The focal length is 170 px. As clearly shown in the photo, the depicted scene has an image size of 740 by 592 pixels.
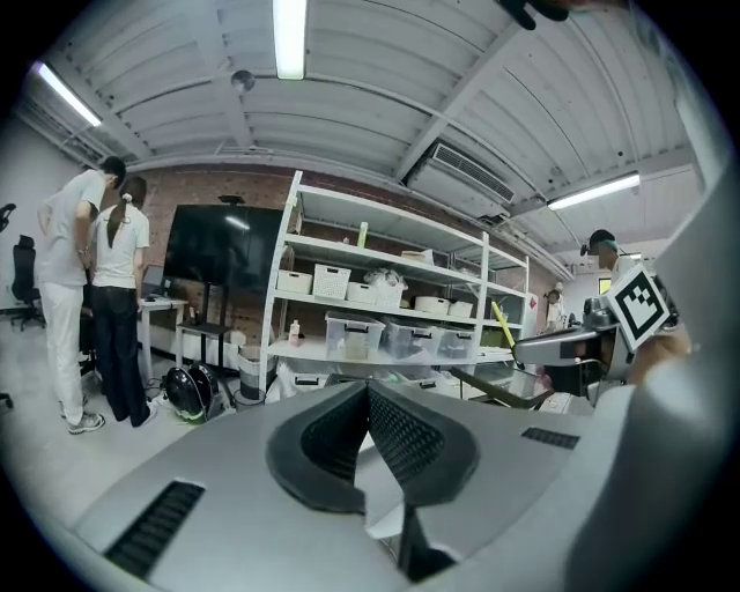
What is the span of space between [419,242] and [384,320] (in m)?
1.070

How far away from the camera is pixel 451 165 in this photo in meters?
1.508

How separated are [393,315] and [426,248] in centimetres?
99.5

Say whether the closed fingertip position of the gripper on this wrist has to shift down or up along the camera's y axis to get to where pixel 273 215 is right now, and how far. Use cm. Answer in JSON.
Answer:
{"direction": "up", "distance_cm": 76.6}

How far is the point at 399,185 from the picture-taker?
6.486 feet

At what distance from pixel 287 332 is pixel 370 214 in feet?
4.821

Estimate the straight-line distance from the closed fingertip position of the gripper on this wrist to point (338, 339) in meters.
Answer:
1.129

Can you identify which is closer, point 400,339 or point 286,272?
point 286,272

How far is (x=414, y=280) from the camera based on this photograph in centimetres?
216.7

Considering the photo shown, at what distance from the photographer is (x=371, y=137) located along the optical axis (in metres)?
1.613

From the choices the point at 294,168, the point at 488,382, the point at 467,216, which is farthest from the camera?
the point at 467,216

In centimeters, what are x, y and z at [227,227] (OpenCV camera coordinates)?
(-123.4, -62.6, 122.8)

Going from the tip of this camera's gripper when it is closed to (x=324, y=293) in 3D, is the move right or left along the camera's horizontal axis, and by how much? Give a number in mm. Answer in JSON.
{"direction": "left", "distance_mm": 311}

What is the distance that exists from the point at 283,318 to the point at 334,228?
3.788ft

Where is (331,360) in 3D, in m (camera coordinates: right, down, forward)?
(-0.268, 0.456, 1.228)

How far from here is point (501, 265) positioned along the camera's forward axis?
220.7 cm

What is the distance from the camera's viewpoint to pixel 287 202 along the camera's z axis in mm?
1183

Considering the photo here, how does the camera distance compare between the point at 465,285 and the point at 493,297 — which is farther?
the point at 493,297

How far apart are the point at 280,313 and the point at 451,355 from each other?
1.804m

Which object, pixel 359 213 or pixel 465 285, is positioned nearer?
pixel 359 213

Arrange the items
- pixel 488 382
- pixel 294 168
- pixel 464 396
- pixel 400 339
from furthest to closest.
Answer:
pixel 294 168 → pixel 464 396 → pixel 400 339 → pixel 488 382

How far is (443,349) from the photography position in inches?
60.77

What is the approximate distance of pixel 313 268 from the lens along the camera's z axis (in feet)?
6.053

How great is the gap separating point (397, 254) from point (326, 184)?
49.22 inches

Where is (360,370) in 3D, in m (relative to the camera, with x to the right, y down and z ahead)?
(-0.063, 0.606, 1.395)

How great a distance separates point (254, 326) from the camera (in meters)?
1.726

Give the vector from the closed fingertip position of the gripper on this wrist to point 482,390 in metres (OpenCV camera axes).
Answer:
(0.732, 0.540, 0.818)
